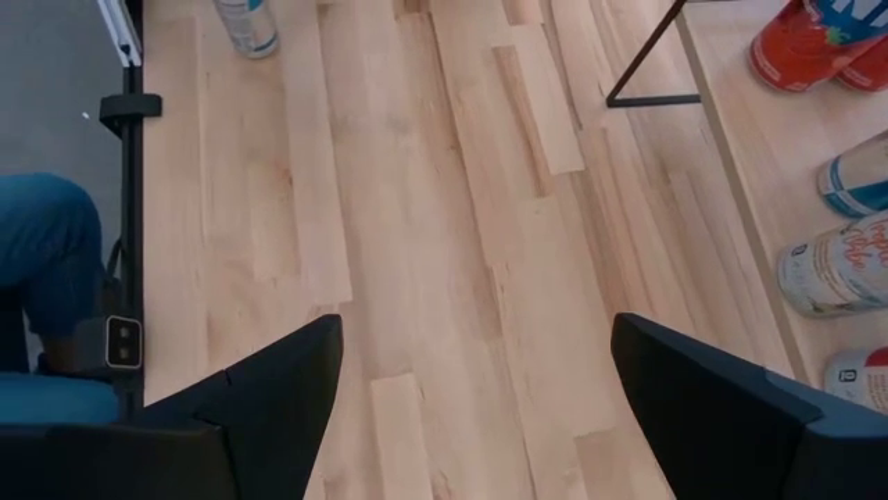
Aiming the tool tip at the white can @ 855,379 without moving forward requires 9.8 inches right and 4.6 inches down.
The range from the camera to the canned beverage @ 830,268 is 11.0 inches.
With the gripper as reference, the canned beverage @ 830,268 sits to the right.
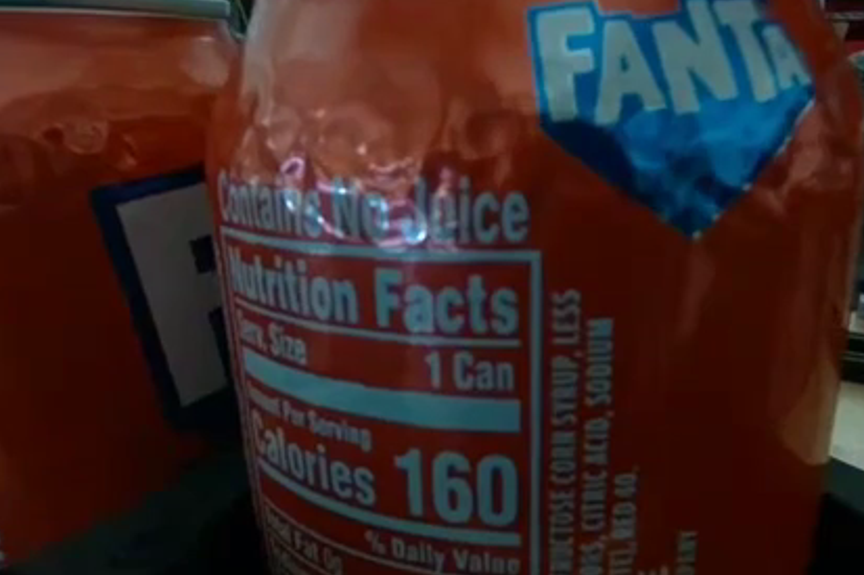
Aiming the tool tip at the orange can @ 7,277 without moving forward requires 2.6 inches left and 1.4 inches up.
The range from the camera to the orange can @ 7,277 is 3.2 inches.
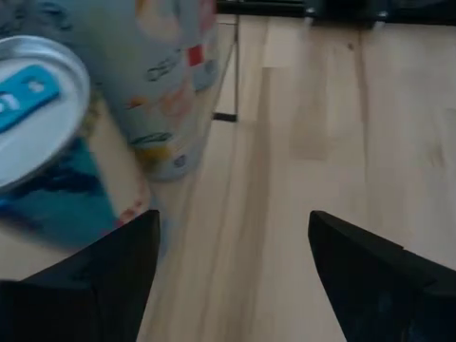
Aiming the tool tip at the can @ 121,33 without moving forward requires 1.7 inches left and 2.6 inches up.
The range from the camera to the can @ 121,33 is 4.4 inches.
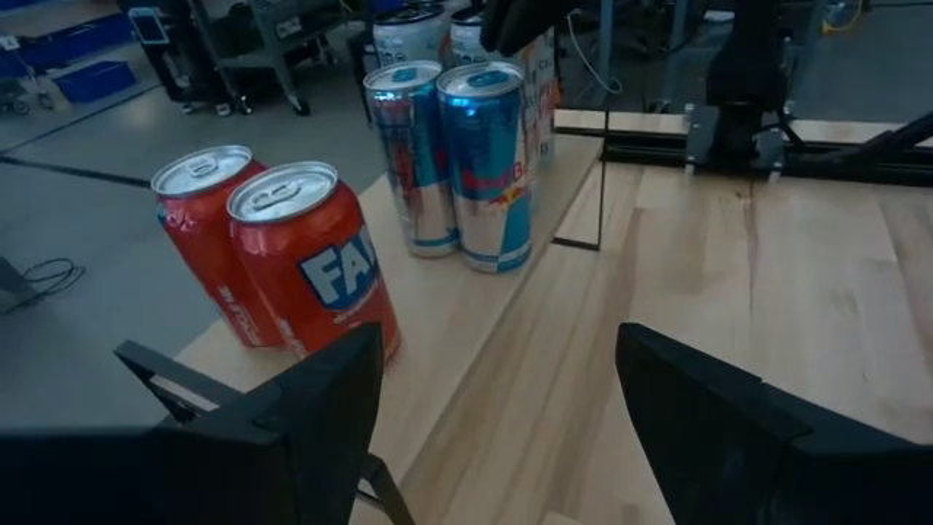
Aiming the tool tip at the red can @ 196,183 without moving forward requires 6.0 inches left and 0.5 inches up.
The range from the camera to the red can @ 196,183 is 9.6 inches.
